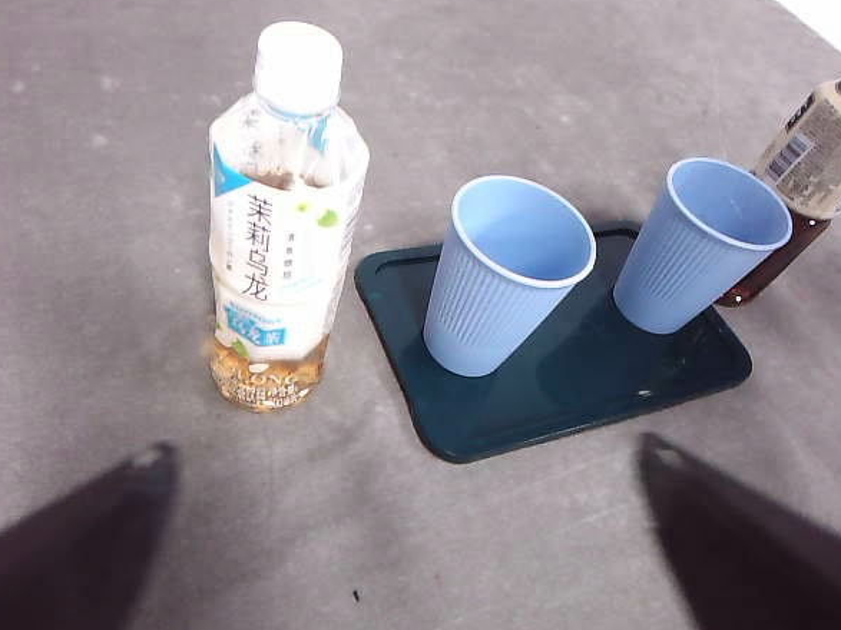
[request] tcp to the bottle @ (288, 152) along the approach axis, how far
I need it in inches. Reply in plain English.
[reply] In the gripper's forward direction, the gap from the tips to the bottle @ (288, 152) measures 5.5 inches.
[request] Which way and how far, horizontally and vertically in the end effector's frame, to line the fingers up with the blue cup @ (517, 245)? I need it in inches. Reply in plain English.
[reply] The in-plane displacement from the gripper axis to the blue cup @ (517, 245) amounts to 2.6 inches right and 1.5 inches down.
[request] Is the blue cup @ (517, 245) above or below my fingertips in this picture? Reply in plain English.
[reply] The blue cup @ (517, 245) appears above the fingertips in the picture.
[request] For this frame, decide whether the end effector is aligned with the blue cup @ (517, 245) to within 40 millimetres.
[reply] no
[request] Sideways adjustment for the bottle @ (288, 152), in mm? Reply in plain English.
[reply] Taken left-right from the claw, the bottle @ (288, 152) is located 46 millimetres left.
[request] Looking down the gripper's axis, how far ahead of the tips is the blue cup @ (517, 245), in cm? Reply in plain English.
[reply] Ignoring sideways offset, the blue cup @ (517, 245) is ahead of the fingertips along the gripper's pointing direction by 28.1 centimetres.
